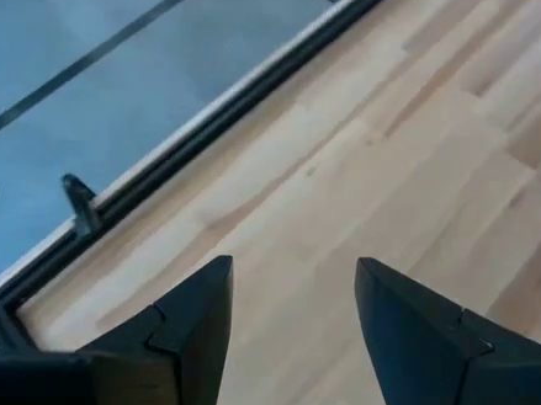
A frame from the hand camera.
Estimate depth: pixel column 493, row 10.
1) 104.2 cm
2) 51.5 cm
2) 51.5 cm
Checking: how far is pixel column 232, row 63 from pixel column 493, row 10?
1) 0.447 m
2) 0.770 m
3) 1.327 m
3) 1.327 m
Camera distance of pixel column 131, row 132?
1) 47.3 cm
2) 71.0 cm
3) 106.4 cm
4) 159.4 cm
4) 159.4 cm
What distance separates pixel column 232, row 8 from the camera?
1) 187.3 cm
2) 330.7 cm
1) 187.3 cm
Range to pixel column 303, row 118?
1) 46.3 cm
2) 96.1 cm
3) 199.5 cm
1) 46.3 cm
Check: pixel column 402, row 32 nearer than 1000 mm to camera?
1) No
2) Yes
2) Yes
